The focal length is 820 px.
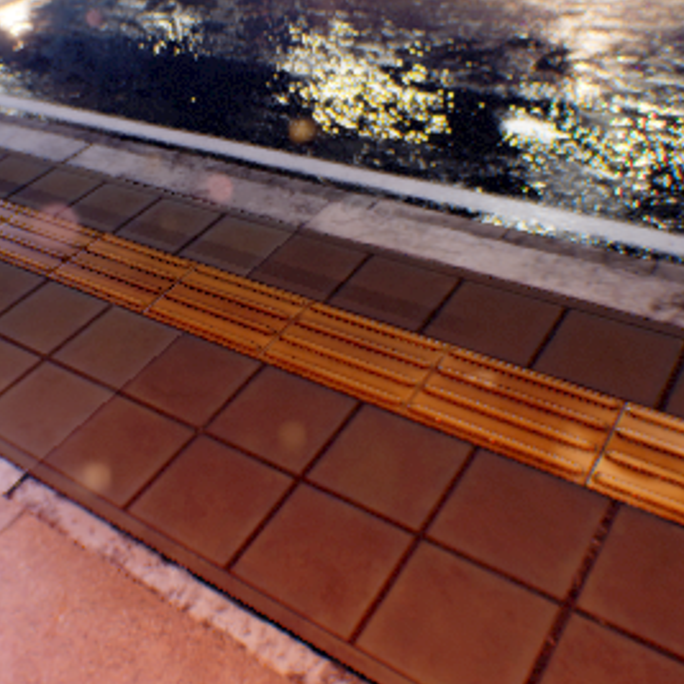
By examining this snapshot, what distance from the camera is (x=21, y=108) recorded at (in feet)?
15.9

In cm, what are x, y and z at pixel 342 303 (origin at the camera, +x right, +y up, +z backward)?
(-2, 14, -279)

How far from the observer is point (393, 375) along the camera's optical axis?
2.50 metres

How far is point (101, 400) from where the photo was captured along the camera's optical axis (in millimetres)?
2477

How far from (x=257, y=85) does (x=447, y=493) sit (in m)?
3.36

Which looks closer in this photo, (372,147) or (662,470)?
(662,470)

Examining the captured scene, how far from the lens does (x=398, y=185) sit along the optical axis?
3788 millimetres

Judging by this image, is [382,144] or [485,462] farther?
[382,144]

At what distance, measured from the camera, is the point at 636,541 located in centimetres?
206

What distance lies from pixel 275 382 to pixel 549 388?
2.55 ft

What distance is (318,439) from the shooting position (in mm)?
2327

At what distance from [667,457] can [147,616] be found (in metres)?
1.34

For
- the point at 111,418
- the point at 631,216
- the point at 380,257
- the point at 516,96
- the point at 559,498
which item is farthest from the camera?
the point at 516,96

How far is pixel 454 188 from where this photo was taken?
147 inches

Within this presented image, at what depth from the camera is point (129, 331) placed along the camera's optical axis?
8.97 feet

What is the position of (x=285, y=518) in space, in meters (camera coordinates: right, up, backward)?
(-0.16, -0.44, -2.12)

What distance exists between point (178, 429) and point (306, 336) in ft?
1.76

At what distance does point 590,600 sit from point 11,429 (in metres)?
1.62

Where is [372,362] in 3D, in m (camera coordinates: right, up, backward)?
(0.08, -0.05, -2.56)

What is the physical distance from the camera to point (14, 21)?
6.29m

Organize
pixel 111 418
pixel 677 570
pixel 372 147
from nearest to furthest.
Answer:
pixel 677 570 < pixel 111 418 < pixel 372 147

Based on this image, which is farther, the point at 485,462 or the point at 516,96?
the point at 516,96

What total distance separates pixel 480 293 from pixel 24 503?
5.16 feet
